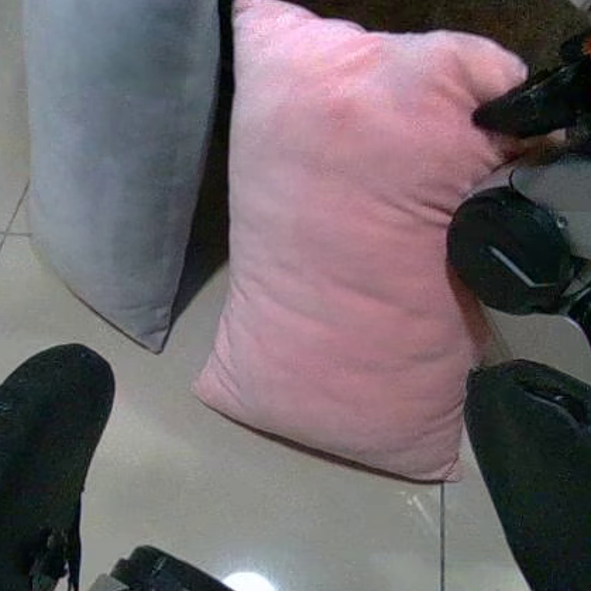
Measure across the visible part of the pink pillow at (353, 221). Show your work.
True size ~ 37.2 cm
Edge pixels: (320, 449), (381, 33)
Size in pixels = sqrt((381 - 320)**2 + (449 - 33)**2) = 420 px
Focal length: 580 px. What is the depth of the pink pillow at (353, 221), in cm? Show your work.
Distance from the camera = focal length * true size / size in pixels = 580 * 37.2 / 420 = 51.4 cm
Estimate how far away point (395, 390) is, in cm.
50.3
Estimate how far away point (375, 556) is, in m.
0.566
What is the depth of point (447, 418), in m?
0.529
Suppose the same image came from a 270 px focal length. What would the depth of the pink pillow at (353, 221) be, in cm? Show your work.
Distance from the camera = focal length * true size / size in pixels = 270 * 37.2 / 420 = 23.9 cm
